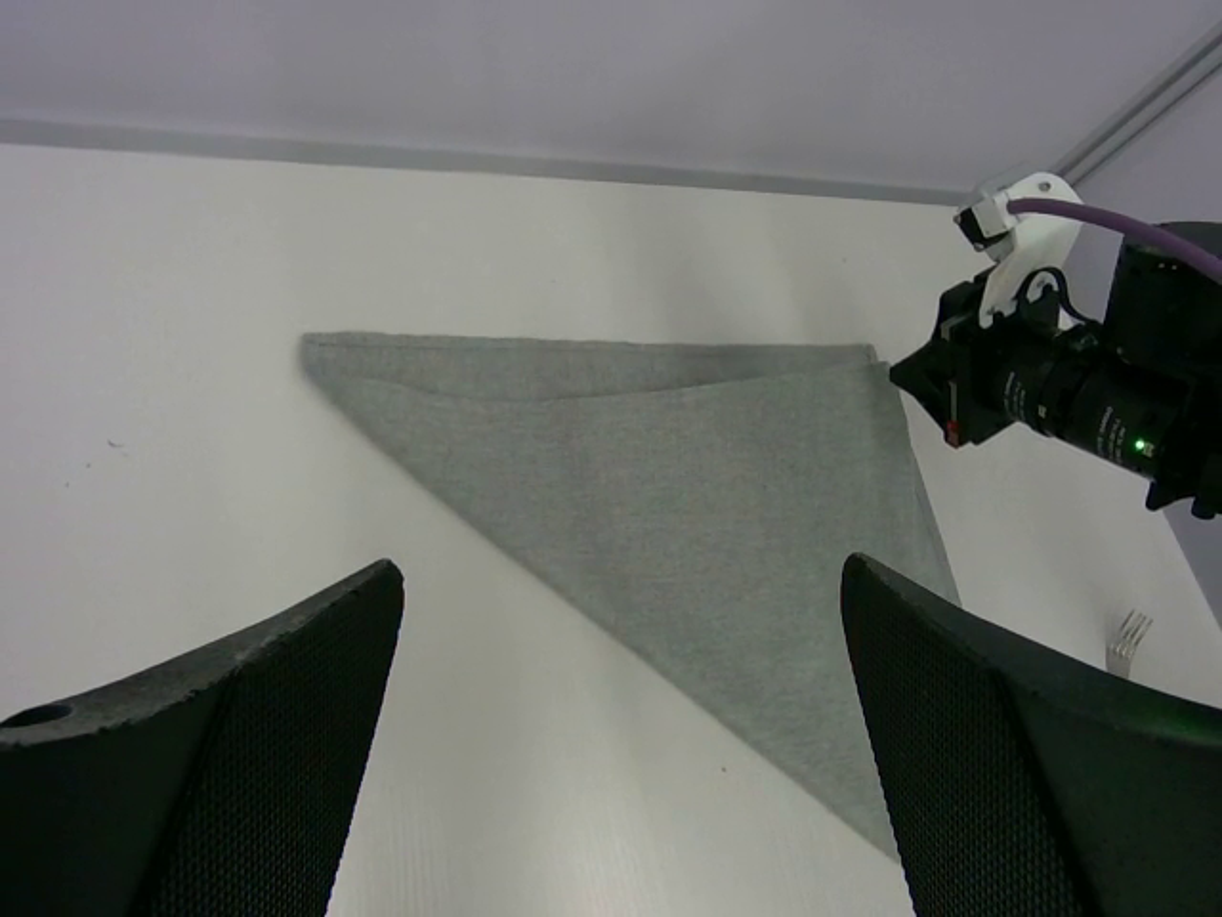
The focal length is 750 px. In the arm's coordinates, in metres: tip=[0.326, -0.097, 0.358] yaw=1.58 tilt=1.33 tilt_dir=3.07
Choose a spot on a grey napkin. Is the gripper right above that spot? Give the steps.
Grey napkin: pixel (690, 491)
Where the gripper would land: (430, 728)
Error right in the image ≈ 0.175 m
Error up in the image ≈ 0.175 m
Image right, in the arm's axes = (cos(yaw), sin(yaw)) = (cos(1.58), sin(1.58)) = (-0.009, 1.000)
Image up, in the arm's axes = (-sin(yaw), cos(yaw)) = (-1.000, -0.009)
Move = error right * image right + error up * image up = 0.175 * (-0.009, 1.000) + 0.175 * (-1.000, -0.009) = (-0.177, 0.173) m
New position = tip + move = (0.326, -0.097) + (-0.177, 0.173) = (0.149, 0.076) m
Distance to move = sqrt((-0.177)^2 + 0.173^2) = 0.248 m
Lined up (within 0.02 m)? 0.248 >= 0.02, so no
